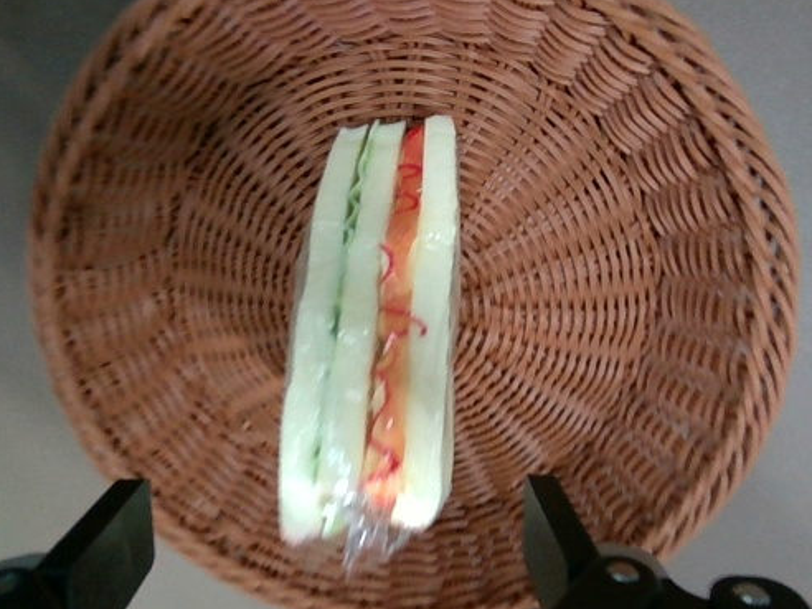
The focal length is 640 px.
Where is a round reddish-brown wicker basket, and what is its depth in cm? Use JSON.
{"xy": [626, 344], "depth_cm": 28.1}
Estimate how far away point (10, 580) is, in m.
0.106
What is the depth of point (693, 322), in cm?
25.6
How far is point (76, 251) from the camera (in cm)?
25.8
